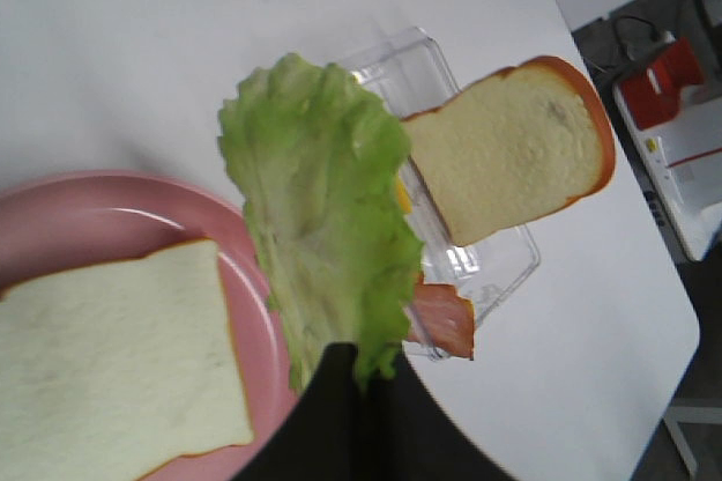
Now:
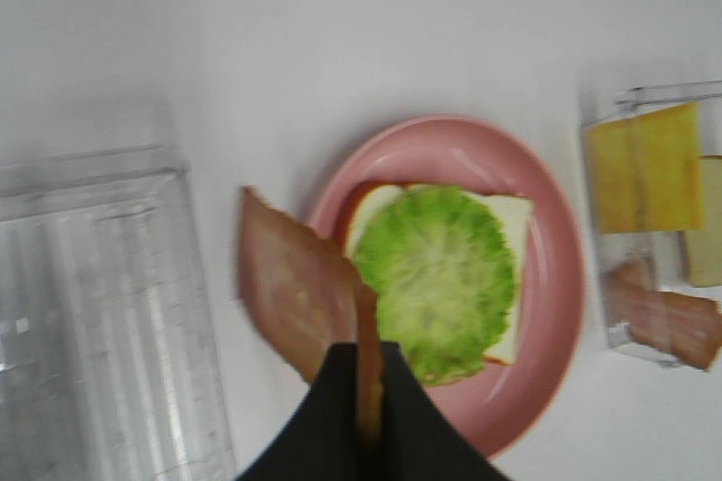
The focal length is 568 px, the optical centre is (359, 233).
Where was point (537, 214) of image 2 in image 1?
[237, 248]
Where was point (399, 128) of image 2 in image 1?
out of view
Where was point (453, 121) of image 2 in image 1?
[56, 183]
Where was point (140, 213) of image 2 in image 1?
out of view
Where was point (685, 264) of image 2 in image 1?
[444, 225]
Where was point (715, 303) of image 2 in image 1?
[453, 288]
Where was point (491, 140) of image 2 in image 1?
[133, 185]
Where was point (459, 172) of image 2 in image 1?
[110, 236]
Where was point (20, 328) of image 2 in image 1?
out of view
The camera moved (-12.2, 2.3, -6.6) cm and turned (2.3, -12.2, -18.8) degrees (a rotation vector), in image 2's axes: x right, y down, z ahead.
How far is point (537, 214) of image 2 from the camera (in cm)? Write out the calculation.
Match in image 1: (237, 248)
Lens distortion: small
With the camera's turn undone = (237, 248) rotated by (-2.3, 12.2, 18.8) degrees = (356, 250)
Disparity in x = 356 - 537 = -181 px
Pixels from centre = 356 - 359 = -3 px
Depth = (focal length * move right - pixels from centre * move ahead) / disparity = (568 * (-12.2) - (-3) * (-6.6)) / (-181) = (-6929.6 - 19.8) / (-181) = -6949.4 / (-181) = 38.4 cm
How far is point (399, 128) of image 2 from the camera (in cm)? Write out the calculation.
Match in image 1: out of view, so can't triangulate
Depth: about 32.5 cm
